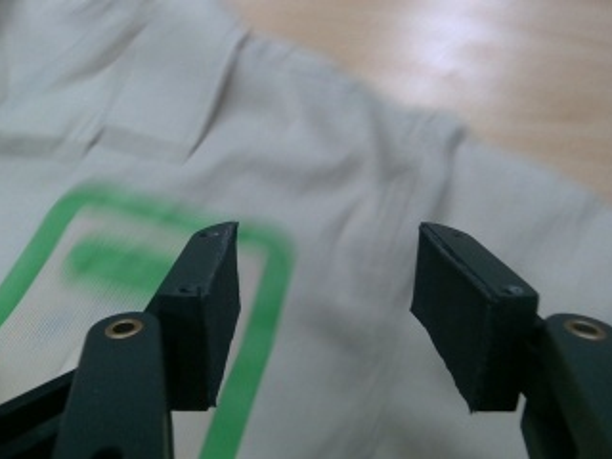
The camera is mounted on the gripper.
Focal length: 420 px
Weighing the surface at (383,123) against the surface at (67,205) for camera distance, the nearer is the surface at (67,205).
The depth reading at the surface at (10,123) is 0.18 metres.
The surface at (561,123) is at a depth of 0.19 metres.
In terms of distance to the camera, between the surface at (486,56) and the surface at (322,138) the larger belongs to the surface at (486,56).
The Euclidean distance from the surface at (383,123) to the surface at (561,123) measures 0.08 metres.
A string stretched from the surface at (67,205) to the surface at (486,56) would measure 0.21 metres.
